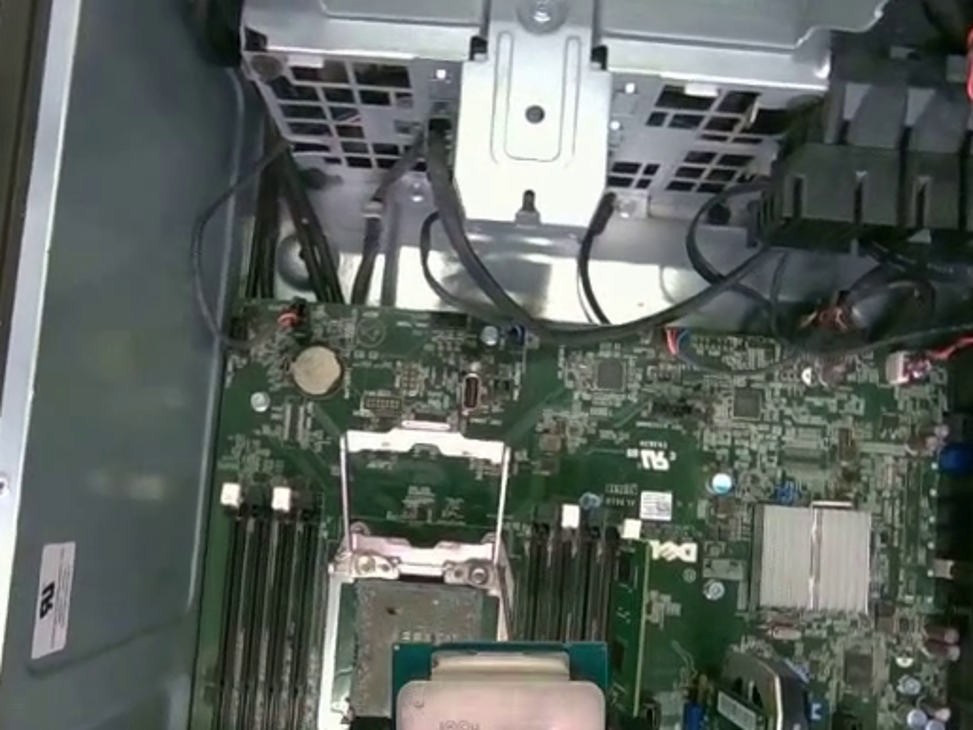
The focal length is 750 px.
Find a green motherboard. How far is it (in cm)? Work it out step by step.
Pixel: (715, 512)
Opposite edges: (205, 562), (933, 580)
Size in pixels = √((933 − 205)² + (580 − 562)²) = 728 px
True size ≈ 30.1 cm
Depth = focal length × true size ÷ size in pixels = 750 × 30.1 ÷ 728 = 31.0 cm
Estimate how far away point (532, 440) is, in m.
0.313
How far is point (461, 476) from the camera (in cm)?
31.3
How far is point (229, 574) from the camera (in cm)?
30.7
